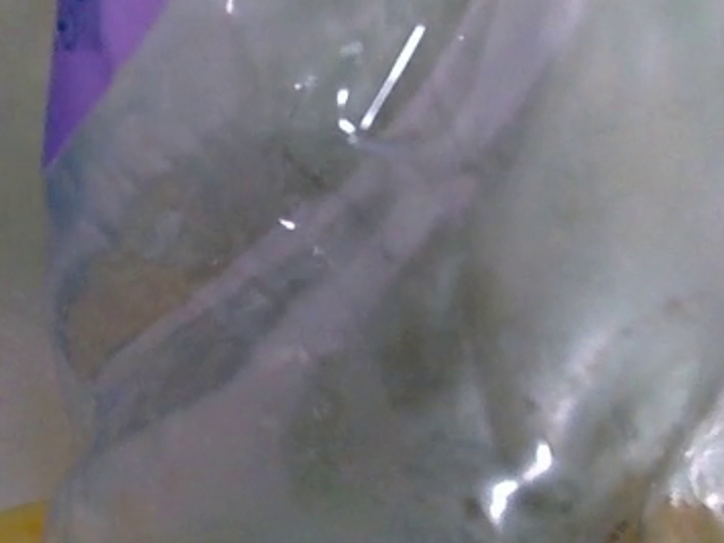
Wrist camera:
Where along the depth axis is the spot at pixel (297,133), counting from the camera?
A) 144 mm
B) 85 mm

B

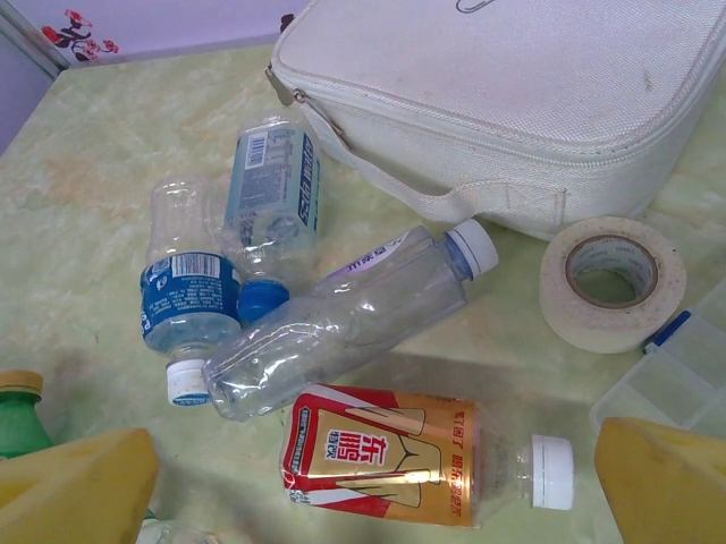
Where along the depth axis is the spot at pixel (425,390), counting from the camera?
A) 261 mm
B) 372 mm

A

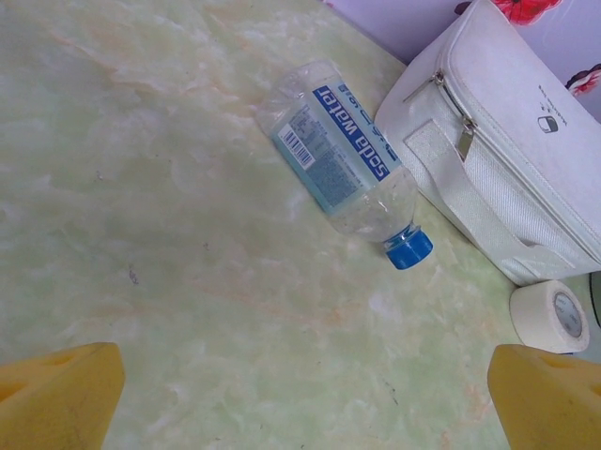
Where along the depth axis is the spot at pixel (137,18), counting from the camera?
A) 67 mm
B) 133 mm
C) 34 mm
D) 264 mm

D

